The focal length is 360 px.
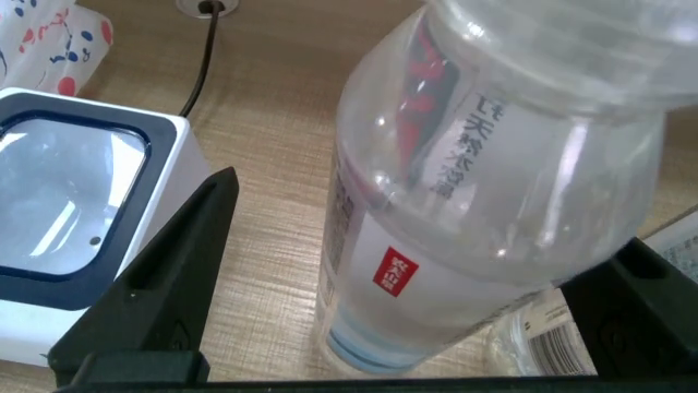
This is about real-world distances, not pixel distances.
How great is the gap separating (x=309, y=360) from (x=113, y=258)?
105 millimetres

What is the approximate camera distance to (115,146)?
162 mm

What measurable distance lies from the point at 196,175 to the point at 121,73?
158 mm

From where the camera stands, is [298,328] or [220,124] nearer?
[298,328]

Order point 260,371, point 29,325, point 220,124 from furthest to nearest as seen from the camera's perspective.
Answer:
point 220,124
point 260,371
point 29,325

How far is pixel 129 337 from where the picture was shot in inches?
2.60

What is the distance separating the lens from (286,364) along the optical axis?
0.182 meters

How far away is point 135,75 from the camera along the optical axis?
0.913ft

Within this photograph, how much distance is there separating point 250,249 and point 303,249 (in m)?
0.032

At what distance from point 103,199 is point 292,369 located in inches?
4.74

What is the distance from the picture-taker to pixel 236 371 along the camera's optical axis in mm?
177

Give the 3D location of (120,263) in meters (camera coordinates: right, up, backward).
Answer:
(-0.088, -0.027, -0.137)

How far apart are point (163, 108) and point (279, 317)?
0.183 m

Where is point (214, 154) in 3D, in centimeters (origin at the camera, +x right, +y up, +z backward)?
(-9.4, 2.9, -25.1)

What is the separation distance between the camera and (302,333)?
0.191 m

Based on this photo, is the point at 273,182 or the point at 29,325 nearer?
the point at 29,325

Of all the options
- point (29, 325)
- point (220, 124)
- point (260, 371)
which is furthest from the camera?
point (220, 124)

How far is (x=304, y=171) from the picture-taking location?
0.250 metres

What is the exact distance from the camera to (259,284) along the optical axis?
0.203m

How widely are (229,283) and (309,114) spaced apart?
0.467 feet

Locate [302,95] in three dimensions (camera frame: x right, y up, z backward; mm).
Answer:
(-36, 81, -287)

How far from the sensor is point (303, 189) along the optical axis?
0.242 m

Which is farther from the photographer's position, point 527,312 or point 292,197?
point 292,197
